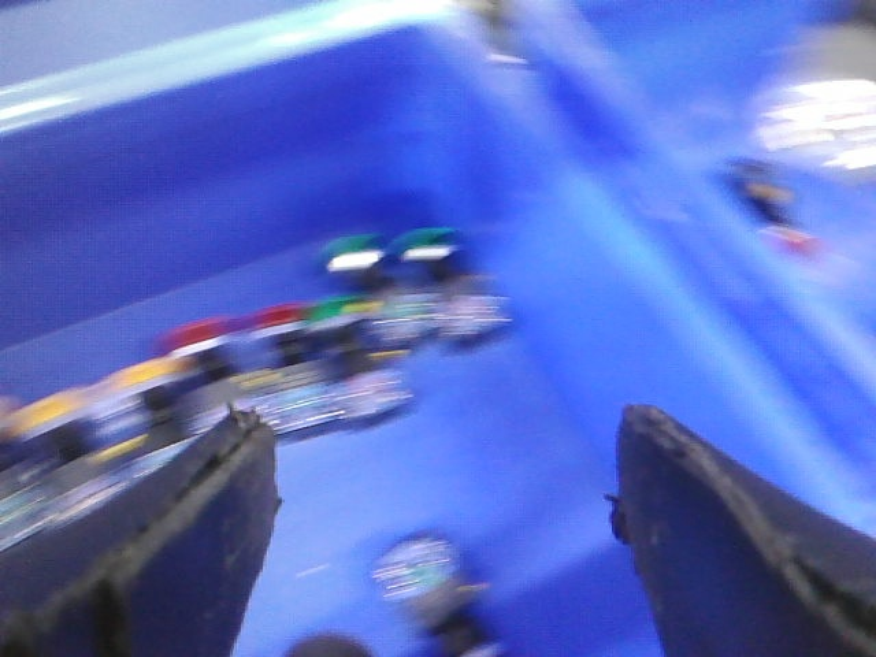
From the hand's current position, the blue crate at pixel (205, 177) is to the left.
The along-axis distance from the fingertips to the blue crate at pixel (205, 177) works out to 10.4 inches.
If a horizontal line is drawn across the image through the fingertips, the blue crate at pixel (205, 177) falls above it.
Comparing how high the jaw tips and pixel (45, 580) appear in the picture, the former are higher.
